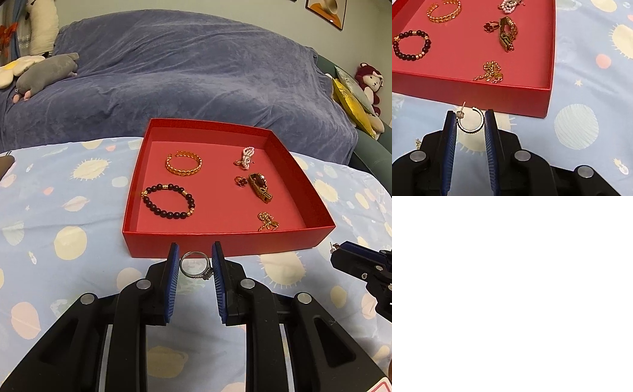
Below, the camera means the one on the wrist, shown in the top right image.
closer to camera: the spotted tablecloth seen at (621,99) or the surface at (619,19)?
Looks like the spotted tablecloth seen at (621,99).
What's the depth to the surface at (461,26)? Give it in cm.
29 centimetres, roughly.
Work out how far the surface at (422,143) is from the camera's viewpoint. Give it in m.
It's about 0.09 metres away.
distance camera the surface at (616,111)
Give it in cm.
Roughly 20 centimetres from the viewpoint.
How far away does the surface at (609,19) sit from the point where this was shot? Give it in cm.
The camera is 28 centimetres from the surface at (609,19).
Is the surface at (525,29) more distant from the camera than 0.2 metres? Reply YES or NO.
YES
